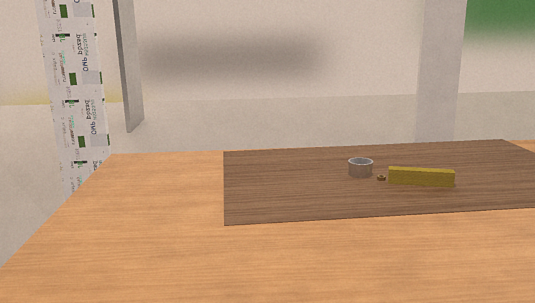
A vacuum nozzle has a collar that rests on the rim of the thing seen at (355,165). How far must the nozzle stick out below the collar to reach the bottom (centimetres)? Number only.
2.3

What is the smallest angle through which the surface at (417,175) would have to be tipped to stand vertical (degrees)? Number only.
0

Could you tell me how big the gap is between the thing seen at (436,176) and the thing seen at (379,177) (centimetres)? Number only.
0.3

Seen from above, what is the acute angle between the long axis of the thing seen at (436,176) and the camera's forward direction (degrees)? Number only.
76

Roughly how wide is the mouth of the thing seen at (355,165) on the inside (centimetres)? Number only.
3.7

